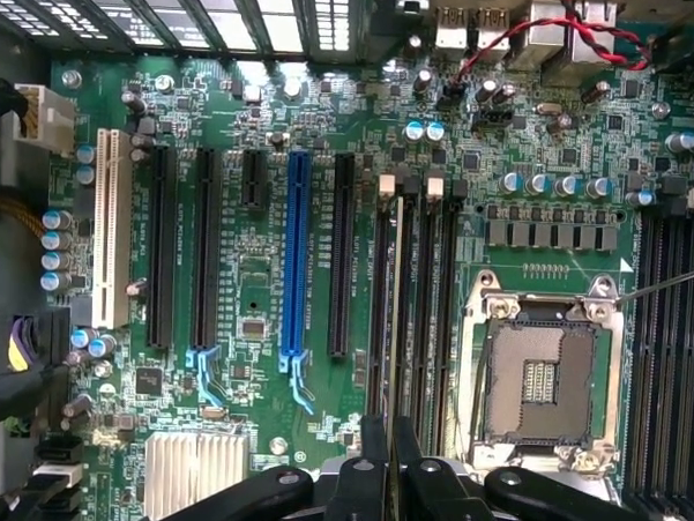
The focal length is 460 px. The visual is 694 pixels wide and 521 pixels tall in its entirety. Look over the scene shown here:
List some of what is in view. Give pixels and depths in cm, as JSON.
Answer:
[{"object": "ram", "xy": [395, 326], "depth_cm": 20.9}, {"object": "socket", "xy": [543, 377], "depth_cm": 21.2}]

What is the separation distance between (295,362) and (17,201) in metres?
0.138

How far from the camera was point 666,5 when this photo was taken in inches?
7.09

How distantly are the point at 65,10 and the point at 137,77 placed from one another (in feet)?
0.125

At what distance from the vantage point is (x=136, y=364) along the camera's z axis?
0.212 metres

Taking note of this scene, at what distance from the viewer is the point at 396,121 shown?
209mm

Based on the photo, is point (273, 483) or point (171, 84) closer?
point (273, 483)

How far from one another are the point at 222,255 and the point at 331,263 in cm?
5.1

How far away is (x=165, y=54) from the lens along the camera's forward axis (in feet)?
0.676

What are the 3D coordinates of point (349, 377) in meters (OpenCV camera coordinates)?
(0.001, 0.054, 0.212)

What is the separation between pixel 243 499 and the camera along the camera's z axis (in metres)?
0.084

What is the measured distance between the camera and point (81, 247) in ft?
0.681

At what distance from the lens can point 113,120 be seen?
207 mm

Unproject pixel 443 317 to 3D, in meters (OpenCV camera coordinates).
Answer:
(0.045, 0.026, 0.210)

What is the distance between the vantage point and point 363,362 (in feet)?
0.695

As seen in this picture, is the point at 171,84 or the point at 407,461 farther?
the point at 171,84

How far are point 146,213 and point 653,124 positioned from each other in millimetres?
239
